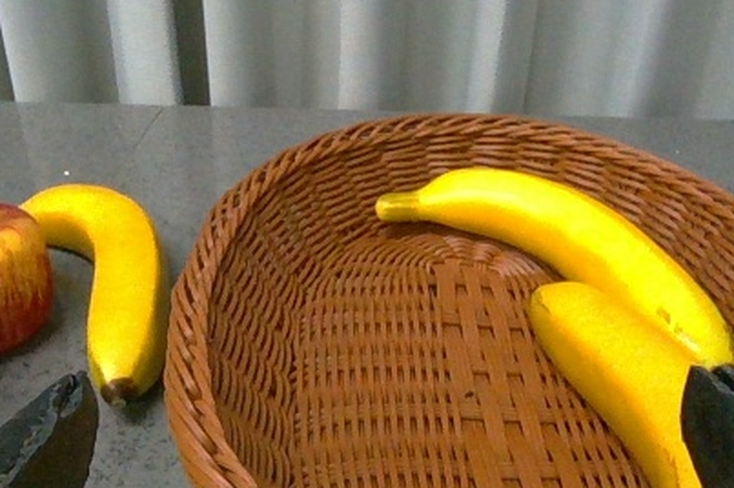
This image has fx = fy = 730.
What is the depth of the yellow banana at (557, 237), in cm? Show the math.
Physical size ≈ 15.5 cm
Opposite edges: (431, 183), (715, 306)
Size in pixels = √((715 − 431)² + (306 − 183)²) = 309 px
Distance from the camera = focal length × physical size / size in pixels = 730 × 15.5 / 309 = 36.6 cm
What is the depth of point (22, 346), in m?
0.350
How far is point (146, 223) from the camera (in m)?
0.382
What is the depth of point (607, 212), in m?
0.365
